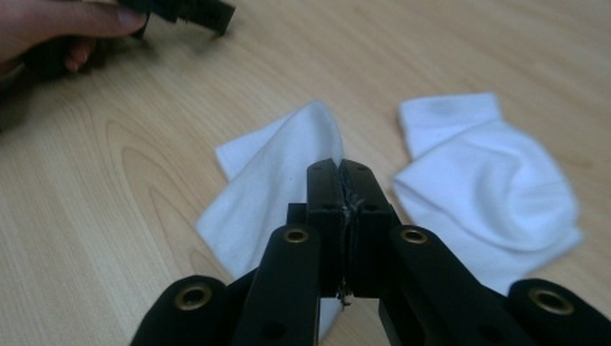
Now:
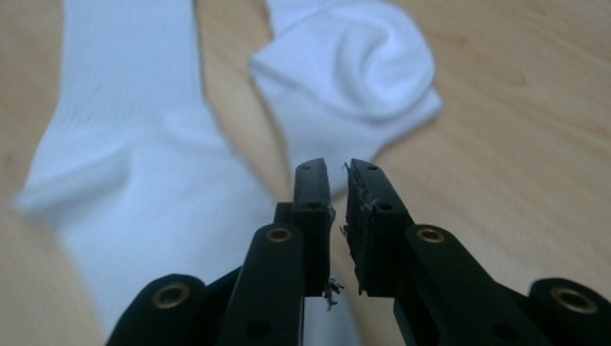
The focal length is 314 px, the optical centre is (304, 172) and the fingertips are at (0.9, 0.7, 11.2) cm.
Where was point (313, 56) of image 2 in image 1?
[455, 182]
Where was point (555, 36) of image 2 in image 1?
out of view
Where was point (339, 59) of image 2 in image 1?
[481, 189]
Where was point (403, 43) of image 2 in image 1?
[539, 174]
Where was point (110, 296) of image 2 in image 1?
out of view
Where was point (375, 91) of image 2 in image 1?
[517, 222]
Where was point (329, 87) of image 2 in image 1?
[471, 214]
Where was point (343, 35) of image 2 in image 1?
[483, 166]
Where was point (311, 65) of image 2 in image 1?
[453, 191]
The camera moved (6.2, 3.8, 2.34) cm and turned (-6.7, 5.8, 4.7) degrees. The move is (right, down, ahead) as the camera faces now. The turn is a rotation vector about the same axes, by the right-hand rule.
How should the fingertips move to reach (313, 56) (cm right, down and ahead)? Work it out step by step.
Match in image 1: (455, 182)
Lens distortion: small
Without the rotation = (455, 182) rotated by (6.7, -5.8, -4.7) degrees = (417, 135)
Disparity in x = 417 - 313 = 104 px
Pixels from centre = 417 - 304 = 113 px
Depth = (focal length * move right - pixels from centre * move ahead) / disparity = (314 * 6.2 - 113 * 2.34) / 104 = (1946.8 - 264.42) / 104 = 1682.38 / 104 = 16.2 cm
Right of the camera = (x - centre x) * depth / focal length = (313 - 304) * 16.2 / 314 = 0.5 cm
Down from the camera = (y - centre y) * depth / focal length = (56 - 172) * 16.2 / 314 = -6.0 cm
Offset = (right, down, depth) - fingertips = (0.5, -6.0, 16.2) - (0.9, 0.7, 11.2) = (-0.4, -6.7, 5.0) cm
Between the fingers? no
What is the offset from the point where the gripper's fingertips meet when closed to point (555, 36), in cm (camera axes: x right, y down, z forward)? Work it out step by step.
Match in image 1: out of view, so can't triangulate
Depth by eye: about 19.8 cm
Right of the camera: about 16.0 cm
Down from the camera: about -8.7 cm
Offset = (right, down, depth) - fingertips = (16.0, -8.7, 19.8) - (0.9, 0.7, 11.2) = (15.1, -9.4, 8.6) cm
Between the fingers? no
